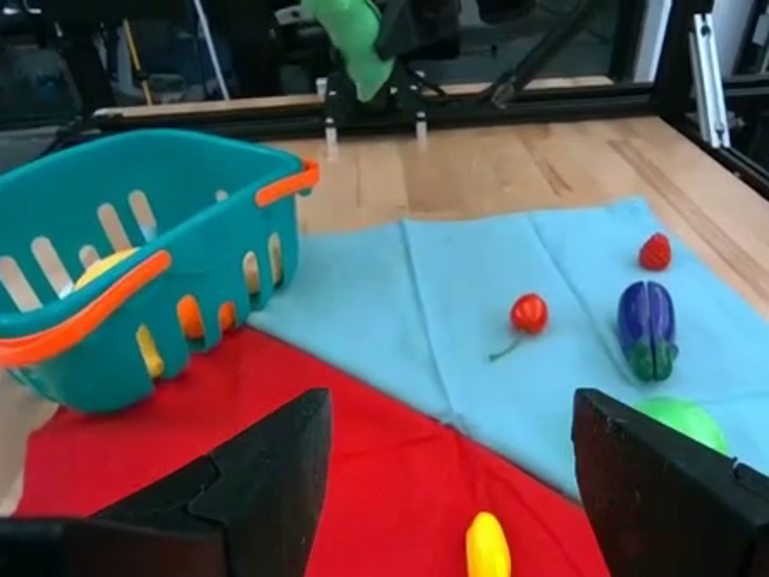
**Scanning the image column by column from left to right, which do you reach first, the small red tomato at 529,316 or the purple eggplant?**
The small red tomato.

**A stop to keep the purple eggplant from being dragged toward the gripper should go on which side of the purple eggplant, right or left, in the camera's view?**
Left.

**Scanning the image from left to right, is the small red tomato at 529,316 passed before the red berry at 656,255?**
Yes.

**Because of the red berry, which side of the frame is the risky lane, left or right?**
Right.

